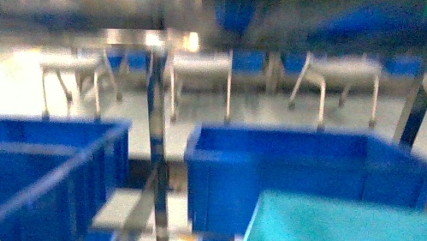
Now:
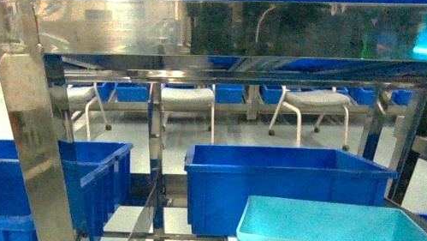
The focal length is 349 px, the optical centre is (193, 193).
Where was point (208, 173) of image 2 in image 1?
[211, 165]
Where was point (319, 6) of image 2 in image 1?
out of view
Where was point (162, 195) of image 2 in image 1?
[164, 180]
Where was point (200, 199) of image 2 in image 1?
[202, 194]
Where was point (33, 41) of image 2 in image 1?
out of view
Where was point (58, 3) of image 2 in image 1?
out of view
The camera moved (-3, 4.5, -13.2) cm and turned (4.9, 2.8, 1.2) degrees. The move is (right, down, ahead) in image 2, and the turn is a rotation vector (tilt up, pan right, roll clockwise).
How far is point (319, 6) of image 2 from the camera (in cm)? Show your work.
In image 1: out of view, so can't triangulate
Depth ≈ 24.2 cm
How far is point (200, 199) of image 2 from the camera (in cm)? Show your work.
In image 1: (202, 194)
Lens distortion: small
With the camera's turn undone = (202, 194) rotated by (-4.9, -2.8, -1.2) degrees = (185, 224)
Disparity in y = 224 - 199 = 25 px
Pixels from centre = 224 - 193 = 31 px
Depth = (focal length × move down - pixels from centre × move ahead) / disparity = (349 × 4.5 - 31 × (-13.2)) / 25 = (1570.5 - (-409.2)) / 25 = 1979.7 / 25 = 79.2 cm
